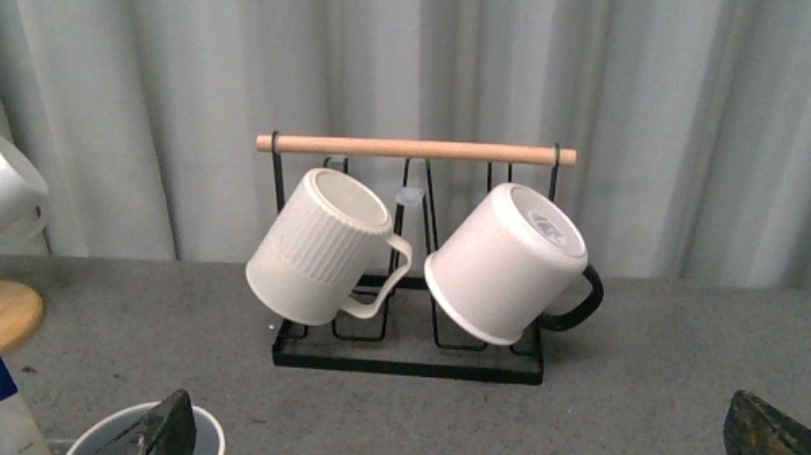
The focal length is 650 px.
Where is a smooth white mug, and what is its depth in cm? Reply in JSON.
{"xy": [334, 225], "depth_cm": 44.9}
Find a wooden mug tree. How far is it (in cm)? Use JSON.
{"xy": [10, 310], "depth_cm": 59.9}
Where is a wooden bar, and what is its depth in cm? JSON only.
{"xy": [290, 144], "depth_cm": 51.6}
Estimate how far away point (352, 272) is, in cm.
47.9
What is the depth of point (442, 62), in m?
0.60
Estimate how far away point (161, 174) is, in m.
0.67
